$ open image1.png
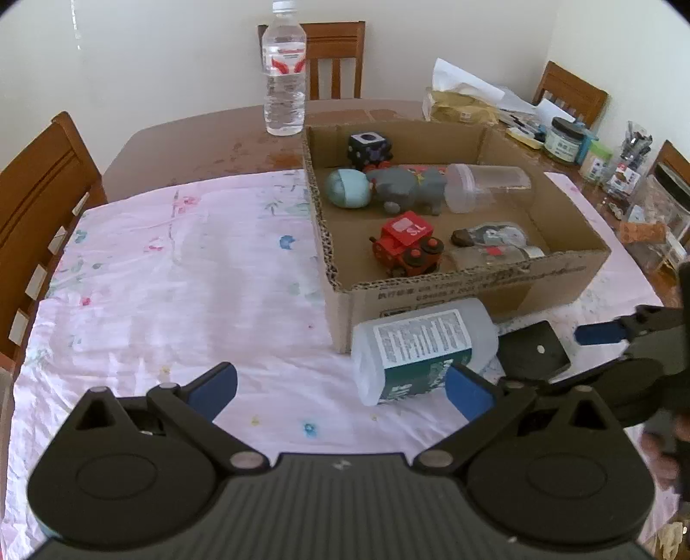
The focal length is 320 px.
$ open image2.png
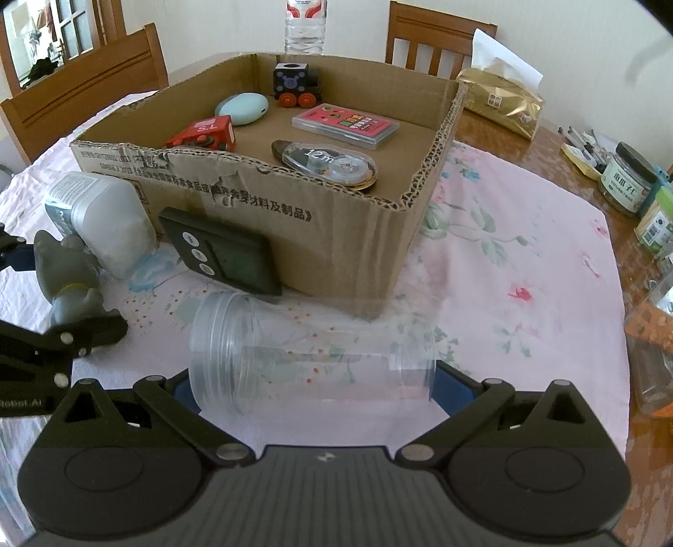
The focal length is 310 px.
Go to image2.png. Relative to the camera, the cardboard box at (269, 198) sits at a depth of 122 mm.
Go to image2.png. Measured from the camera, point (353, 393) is 126 mm away.
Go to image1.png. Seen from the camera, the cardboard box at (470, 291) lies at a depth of 199 mm.
